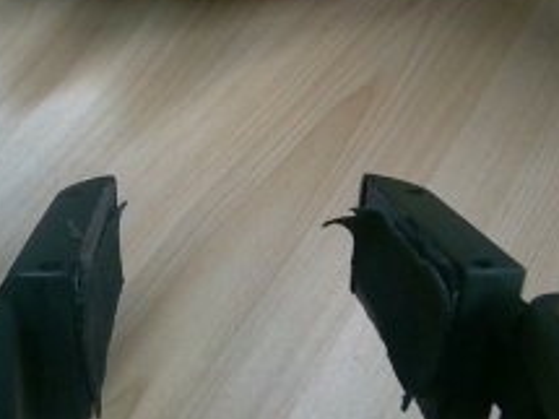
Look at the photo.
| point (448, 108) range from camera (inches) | 9.4 |
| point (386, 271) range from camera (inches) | 4.0 |
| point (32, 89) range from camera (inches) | 7.2 |
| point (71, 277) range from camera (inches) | 3.0 |
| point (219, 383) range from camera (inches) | 6.6 |
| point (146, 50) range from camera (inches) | 8.0 |
